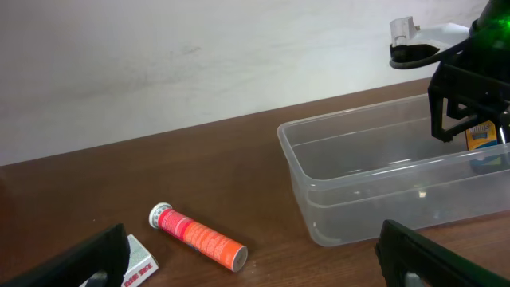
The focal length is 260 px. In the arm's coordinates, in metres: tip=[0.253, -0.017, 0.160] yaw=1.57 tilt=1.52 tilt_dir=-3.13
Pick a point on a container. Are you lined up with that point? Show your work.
Container: pixel (376, 172)
Spot straight below the gripper: below the image
Gap right in the image ≈ 0.098 m
Gap up in the image ≈ 0.126 m
Image right, in the arm's axes = (cos(yaw), sin(yaw)) = (cos(1.57), sin(1.57)) = (0.001, 1.000)
Image up, in the arm's axes = (-sin(yaw), cos(yaw)) = (-1.000, 0.001)
Move = gap right × image right + gap up × image up = 0.098 × (0.001, 1.000) + 0.126 × (-1.000, 0.001) = (-0.126, 0.098) m
New position = tip + move = (0.253, -0.017) + (-0.126, 0.098) = (0.127, 0.081) m
Length of the move = √((-0.126)² + 0.098²) = 0.160 m
Lined up (within 0.02 m)? 0.160 ≥ 0.02, so no
